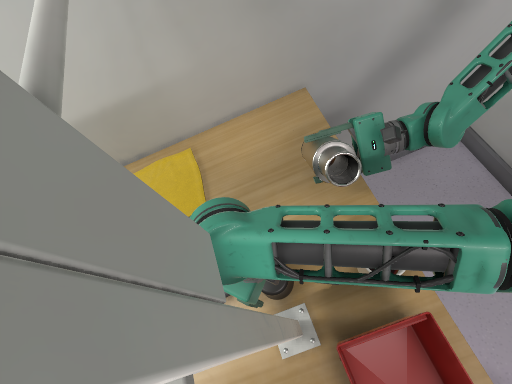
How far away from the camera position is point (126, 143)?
814 mm

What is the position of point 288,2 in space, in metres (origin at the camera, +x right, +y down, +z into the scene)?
(0.075, -0.435, 0.623)

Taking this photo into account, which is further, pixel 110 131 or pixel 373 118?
pixel 110 131

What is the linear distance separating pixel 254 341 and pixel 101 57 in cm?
66.2

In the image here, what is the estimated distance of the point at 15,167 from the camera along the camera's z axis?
0.208ft

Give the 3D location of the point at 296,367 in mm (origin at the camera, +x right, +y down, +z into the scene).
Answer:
(77, 335, 517)

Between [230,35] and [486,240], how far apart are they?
2.106 feet

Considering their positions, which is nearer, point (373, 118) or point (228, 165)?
point (373, 118)

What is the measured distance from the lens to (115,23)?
55.1 cm

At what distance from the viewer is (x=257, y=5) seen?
608 mm

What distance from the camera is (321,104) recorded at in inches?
36.96

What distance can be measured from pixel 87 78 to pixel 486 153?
1618 mm

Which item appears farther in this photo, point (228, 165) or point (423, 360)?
point (228, 165)

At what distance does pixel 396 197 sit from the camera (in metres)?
1.362

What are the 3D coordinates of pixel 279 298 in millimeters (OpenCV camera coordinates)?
(49, 222, 566)

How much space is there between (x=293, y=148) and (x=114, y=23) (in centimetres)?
48.6

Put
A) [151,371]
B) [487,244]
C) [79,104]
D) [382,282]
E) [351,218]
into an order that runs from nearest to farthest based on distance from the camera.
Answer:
[151,371], [487,244], [382,282], [351,218], [79,104]

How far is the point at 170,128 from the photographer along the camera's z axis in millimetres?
819

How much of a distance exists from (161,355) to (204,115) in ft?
2.605

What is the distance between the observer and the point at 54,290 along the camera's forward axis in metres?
0.060

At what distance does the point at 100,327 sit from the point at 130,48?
67.9 cm

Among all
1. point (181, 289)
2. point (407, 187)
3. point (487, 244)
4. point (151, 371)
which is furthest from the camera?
point (407, 187)

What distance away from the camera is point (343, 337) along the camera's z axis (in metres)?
0.520
